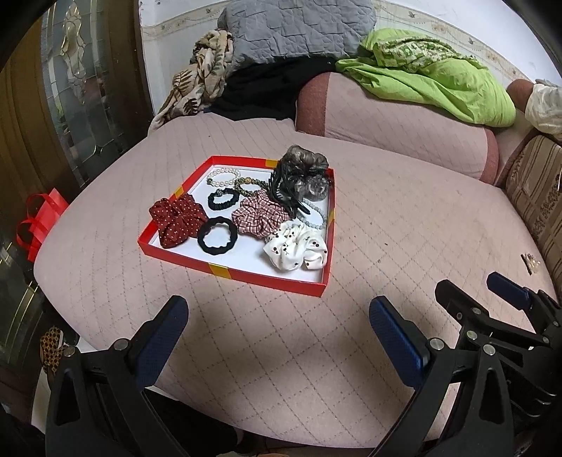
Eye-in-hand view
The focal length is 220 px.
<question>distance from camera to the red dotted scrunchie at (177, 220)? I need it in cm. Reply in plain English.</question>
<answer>About 28 cm.</answer>
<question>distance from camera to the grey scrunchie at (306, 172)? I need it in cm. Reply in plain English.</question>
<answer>About 37 cm.</answer>
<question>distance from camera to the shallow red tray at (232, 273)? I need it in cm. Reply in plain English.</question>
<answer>About 25 cm.</answer>
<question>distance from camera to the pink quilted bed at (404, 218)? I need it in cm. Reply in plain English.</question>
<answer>About 36 cm.</answer>
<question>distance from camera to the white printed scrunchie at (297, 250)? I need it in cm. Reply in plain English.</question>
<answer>About 23 cm.</answer>
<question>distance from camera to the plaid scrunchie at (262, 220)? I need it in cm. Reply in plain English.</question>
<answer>About 29 cm.</answer>
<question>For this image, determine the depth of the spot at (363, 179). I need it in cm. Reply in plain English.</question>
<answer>44 cm from the camera.</answer>
